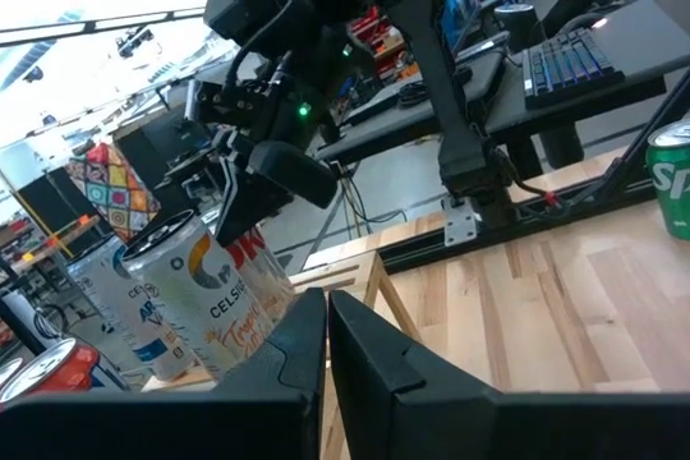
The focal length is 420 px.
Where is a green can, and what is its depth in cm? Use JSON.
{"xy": [670, 157], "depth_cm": 41.5}
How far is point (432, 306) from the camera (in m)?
0.591
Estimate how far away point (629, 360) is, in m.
0.378
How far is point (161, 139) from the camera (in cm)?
453.6
